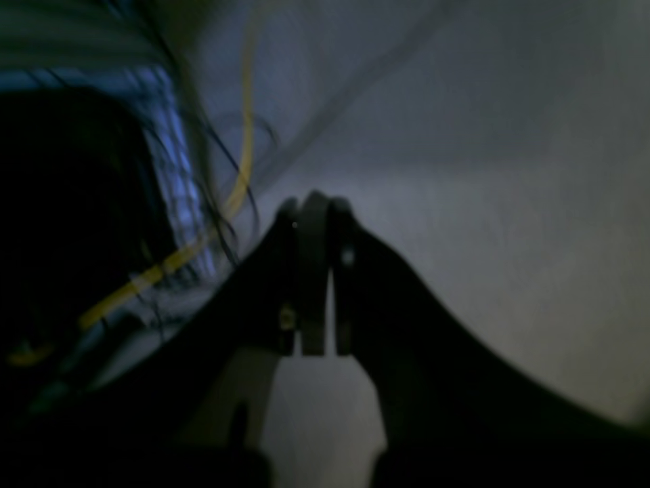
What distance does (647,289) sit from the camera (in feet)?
0.788

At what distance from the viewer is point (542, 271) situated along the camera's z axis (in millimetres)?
231

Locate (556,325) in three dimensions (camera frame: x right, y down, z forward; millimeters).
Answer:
(154, 54, 245)

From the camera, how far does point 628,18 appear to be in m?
0.183

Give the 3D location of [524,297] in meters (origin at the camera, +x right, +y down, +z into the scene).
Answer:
(0.127, 0.034, 0.236)

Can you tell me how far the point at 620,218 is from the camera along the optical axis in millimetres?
222

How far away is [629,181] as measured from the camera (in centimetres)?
21.4

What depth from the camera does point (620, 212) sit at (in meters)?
0.220

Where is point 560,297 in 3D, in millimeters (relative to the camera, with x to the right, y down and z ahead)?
(151, 34, 238)

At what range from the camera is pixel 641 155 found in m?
0.209

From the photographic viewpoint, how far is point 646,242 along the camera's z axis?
0.750ft

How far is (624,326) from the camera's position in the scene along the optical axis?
250 mm
